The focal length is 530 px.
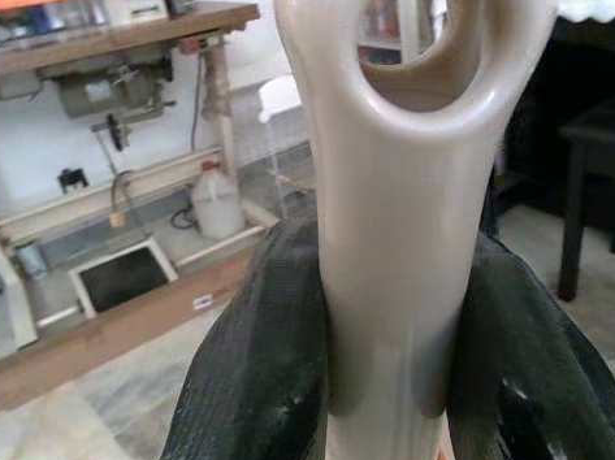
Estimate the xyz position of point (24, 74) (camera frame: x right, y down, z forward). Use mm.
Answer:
(-586, -324, 1116)

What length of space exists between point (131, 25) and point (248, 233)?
62.5cm

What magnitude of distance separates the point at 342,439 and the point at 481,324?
0.108 feet

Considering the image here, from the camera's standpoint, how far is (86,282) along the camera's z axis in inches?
54.57

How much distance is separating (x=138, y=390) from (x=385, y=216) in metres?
1.204

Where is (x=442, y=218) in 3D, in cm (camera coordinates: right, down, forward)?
(1.6, -0.1, 6.1)

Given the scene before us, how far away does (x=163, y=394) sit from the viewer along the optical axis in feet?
3.731

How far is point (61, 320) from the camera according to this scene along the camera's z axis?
1.327 meters

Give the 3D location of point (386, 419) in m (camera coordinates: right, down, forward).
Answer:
(0.012, 0.029, 0.080)

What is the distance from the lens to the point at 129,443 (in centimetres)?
104.4

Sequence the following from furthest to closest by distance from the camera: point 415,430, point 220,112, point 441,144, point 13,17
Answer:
point 220,112 > point 13,17 > point 415,430 > point 441,144

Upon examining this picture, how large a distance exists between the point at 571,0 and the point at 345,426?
105.9cm

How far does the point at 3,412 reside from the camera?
1166 mm

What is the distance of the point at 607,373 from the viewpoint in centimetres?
6.5

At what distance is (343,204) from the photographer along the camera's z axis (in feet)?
0.205

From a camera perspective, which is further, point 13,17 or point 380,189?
point 13,17

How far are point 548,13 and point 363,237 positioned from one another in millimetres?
35

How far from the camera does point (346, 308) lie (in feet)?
0.234

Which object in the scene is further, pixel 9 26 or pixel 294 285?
pixel 9 26

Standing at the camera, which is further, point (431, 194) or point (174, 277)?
point (174, 277)

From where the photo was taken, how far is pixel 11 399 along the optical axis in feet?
3.816

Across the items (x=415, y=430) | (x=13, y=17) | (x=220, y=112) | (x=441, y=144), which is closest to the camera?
(x=441, y=144)
